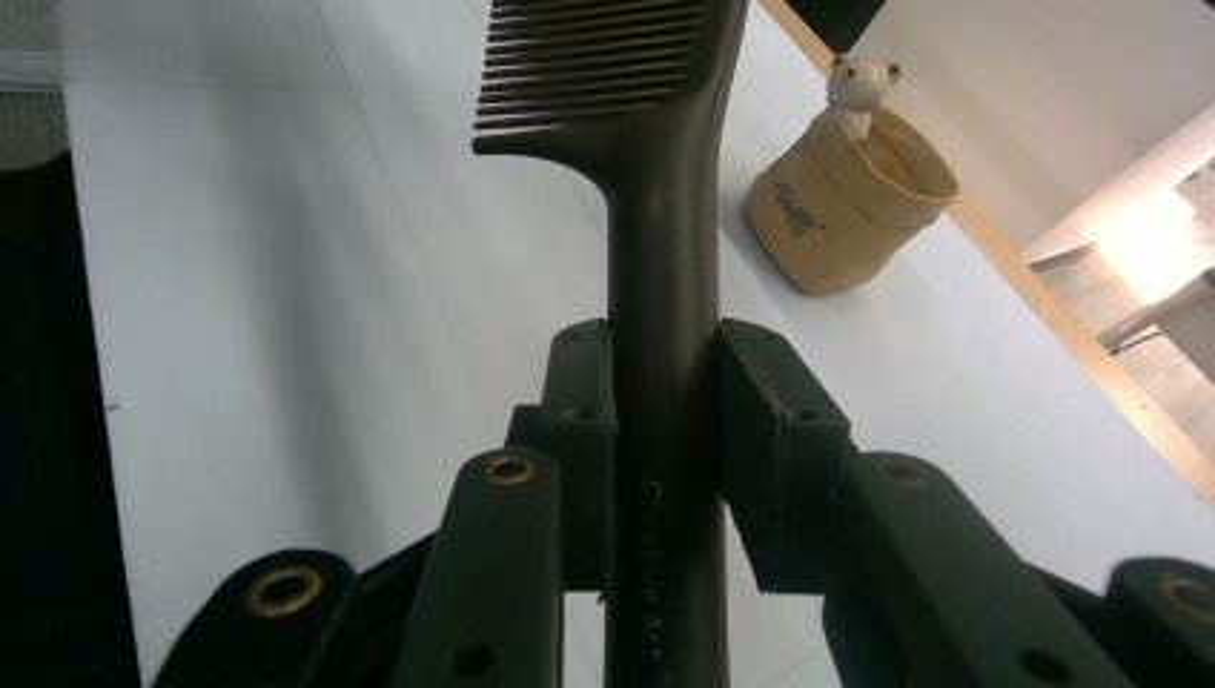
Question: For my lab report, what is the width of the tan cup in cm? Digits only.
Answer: 9.9

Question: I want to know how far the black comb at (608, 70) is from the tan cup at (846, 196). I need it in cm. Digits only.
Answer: 23.0

